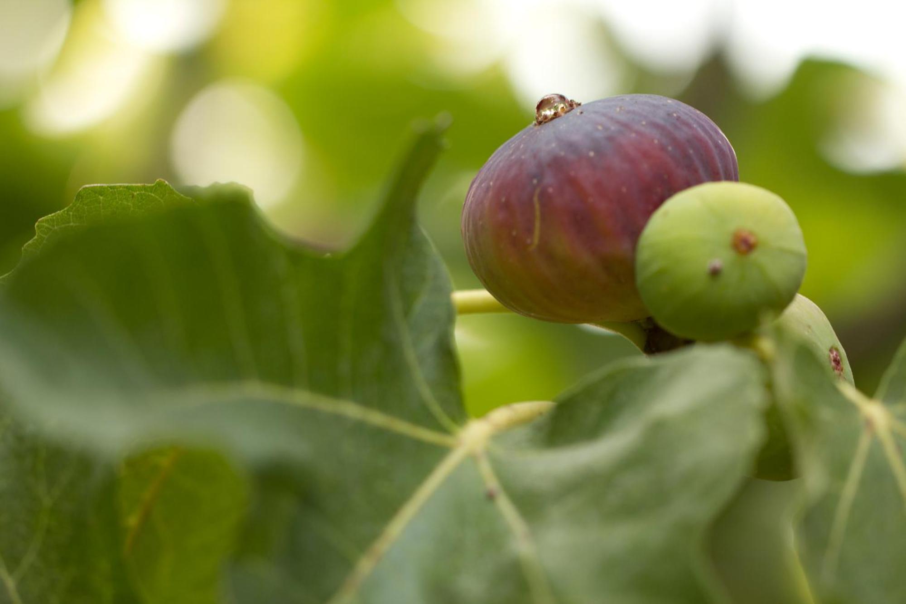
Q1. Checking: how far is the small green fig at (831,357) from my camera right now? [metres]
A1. Approx. 0.262 m.

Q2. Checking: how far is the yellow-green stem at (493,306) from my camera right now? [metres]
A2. Approx. 0.292 m.

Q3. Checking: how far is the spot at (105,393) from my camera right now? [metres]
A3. Approx. 0.199 m.

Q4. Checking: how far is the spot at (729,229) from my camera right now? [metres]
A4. Approx. 0.230 m.

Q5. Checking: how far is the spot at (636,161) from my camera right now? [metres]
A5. Approx. 0.253 m.

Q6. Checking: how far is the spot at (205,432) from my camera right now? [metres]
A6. Approx. 0.204 m.

